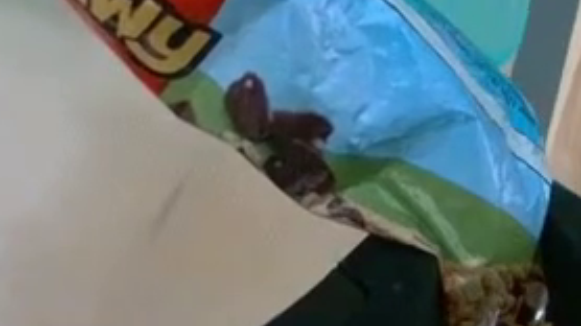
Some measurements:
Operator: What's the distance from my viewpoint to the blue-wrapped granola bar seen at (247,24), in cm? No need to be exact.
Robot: approx. 9cm
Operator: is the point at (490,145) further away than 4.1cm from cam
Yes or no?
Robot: yes
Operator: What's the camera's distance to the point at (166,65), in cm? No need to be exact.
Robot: approx. 9cm
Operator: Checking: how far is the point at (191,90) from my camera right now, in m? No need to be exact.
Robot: approx. 0.09m
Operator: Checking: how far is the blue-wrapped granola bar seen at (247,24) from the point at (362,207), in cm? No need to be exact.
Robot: approx. 3cm
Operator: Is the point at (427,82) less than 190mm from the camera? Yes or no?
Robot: yes
